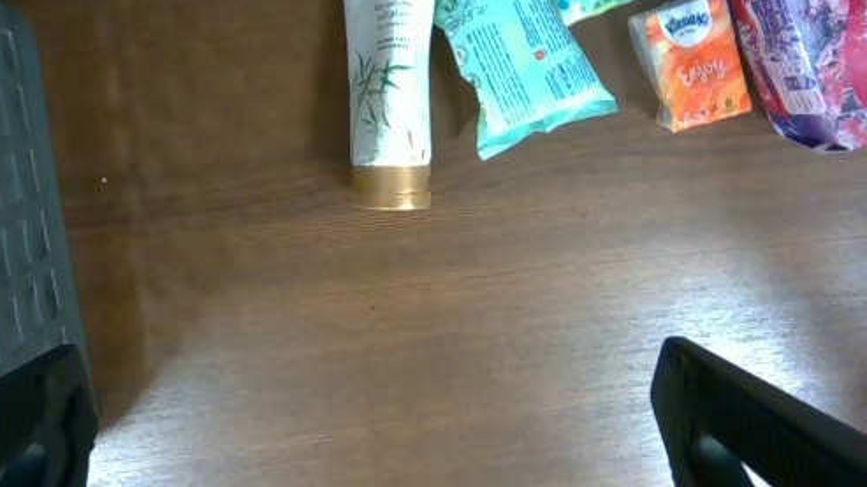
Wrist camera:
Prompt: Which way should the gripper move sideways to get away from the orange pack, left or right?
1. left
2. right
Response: 1.

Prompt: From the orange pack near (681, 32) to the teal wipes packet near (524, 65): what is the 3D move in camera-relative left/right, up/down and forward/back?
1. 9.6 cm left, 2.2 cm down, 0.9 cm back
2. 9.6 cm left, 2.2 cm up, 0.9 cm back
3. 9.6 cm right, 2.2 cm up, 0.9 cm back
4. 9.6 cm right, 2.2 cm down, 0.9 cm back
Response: 1.

